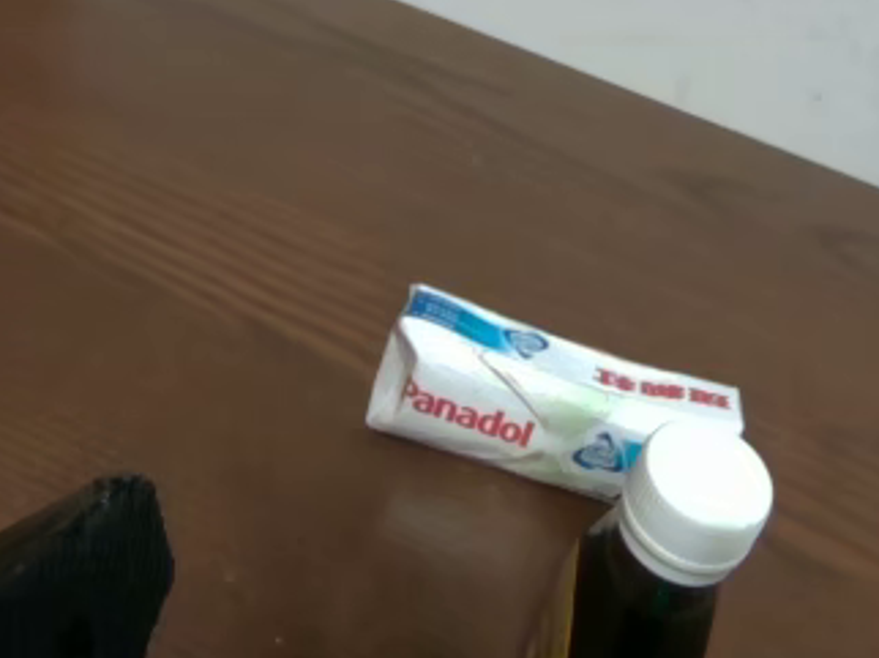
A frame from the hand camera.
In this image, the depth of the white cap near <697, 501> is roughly 18.3 cm.
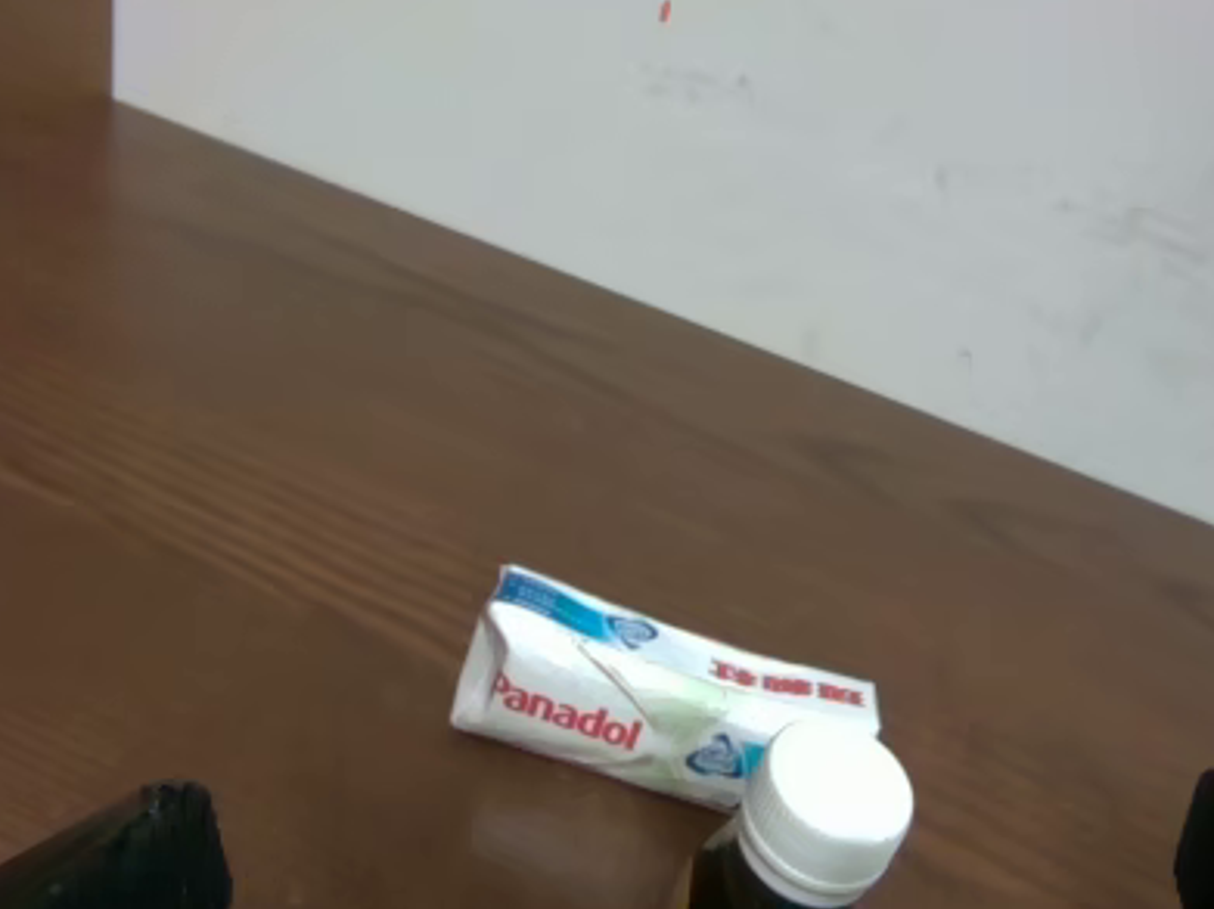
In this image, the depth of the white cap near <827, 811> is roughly 18.3 cm.
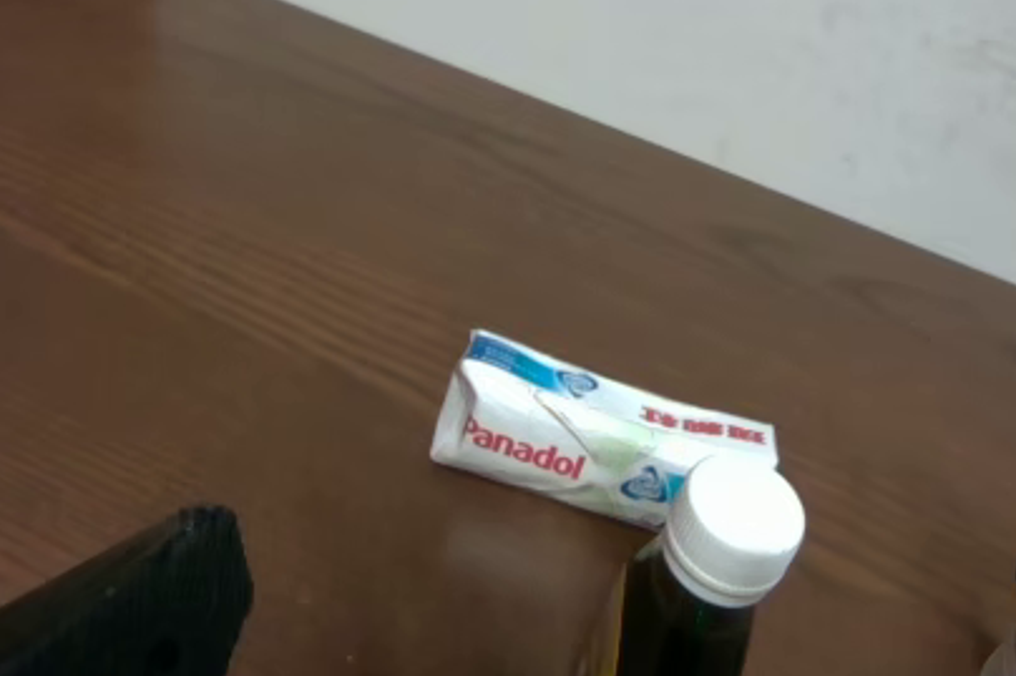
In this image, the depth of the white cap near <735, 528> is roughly 18.2 cm.
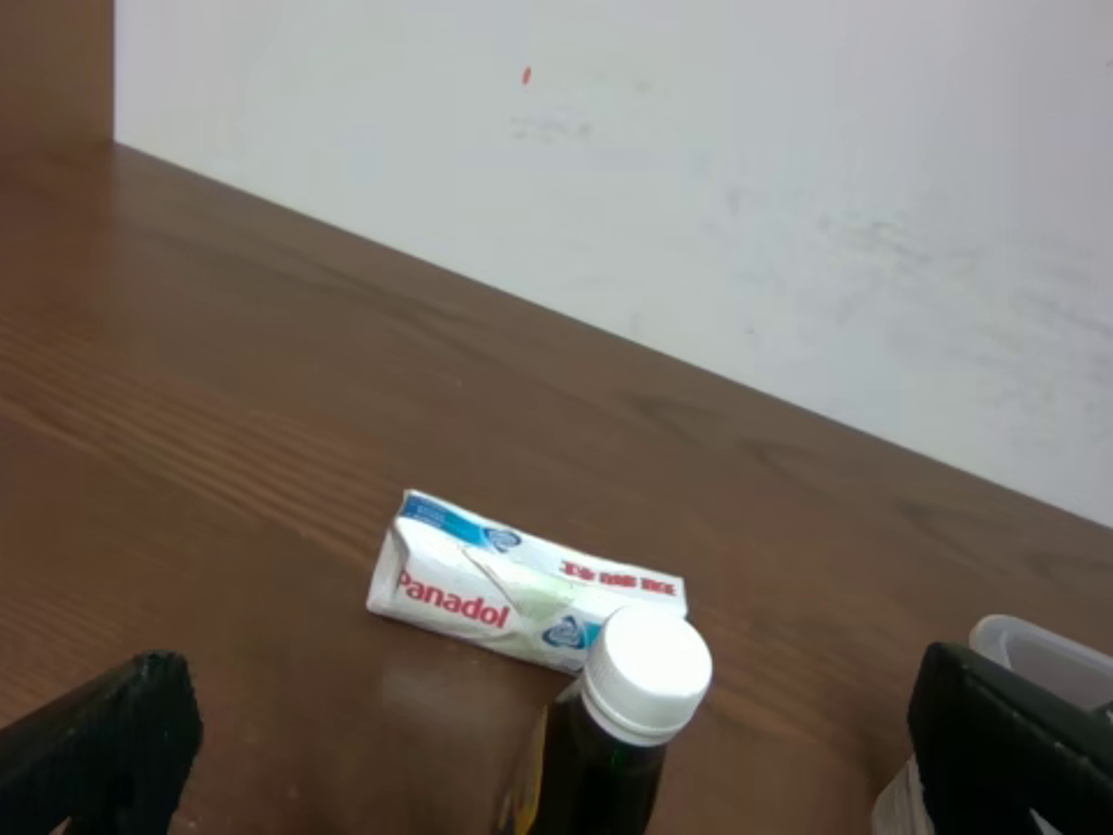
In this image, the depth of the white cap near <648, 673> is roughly 18.3 cm.
